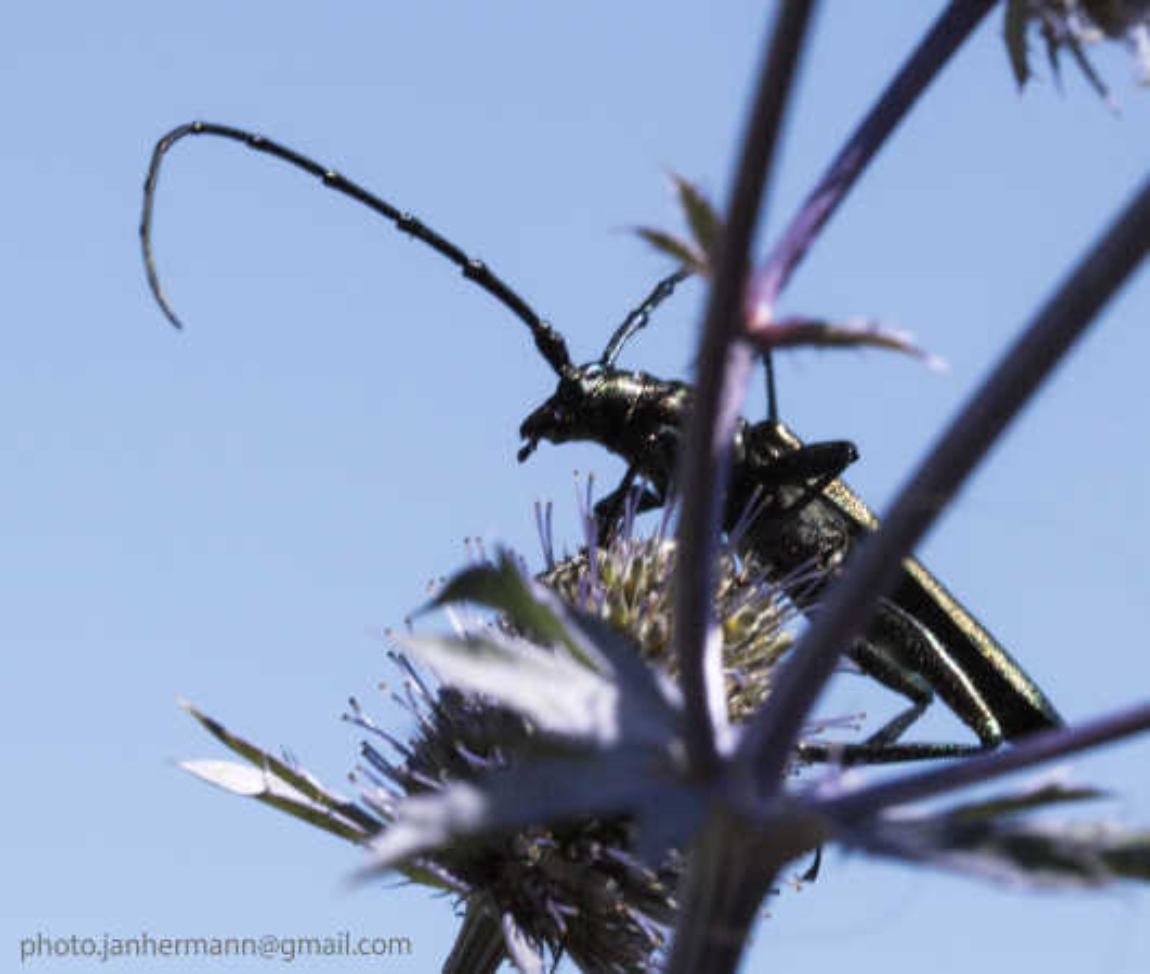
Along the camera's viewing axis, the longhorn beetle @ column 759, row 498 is 12 centimeters out.
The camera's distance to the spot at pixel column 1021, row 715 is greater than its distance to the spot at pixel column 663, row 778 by 6 centimeters.
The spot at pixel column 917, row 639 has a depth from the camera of 12 centimeters.
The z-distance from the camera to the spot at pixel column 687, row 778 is 6 centimeters.
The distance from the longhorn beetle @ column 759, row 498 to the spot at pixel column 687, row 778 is 6 centimeters.
